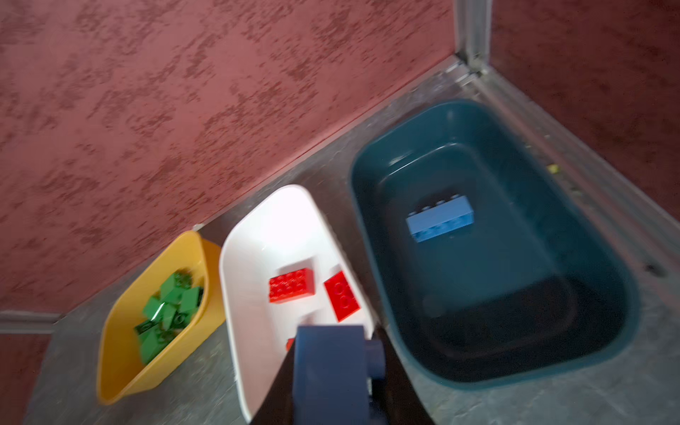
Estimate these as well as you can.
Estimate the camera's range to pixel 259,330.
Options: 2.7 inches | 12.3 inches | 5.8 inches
12.3 inches
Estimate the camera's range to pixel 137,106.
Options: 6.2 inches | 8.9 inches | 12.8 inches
12.8 inches
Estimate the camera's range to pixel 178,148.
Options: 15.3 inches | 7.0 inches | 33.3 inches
15.3 inches
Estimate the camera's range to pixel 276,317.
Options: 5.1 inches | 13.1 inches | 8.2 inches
13.1 inches
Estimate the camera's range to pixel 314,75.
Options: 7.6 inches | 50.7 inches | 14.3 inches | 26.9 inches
14.3 inches
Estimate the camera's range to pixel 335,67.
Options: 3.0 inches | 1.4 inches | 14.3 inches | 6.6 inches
14.3 inches
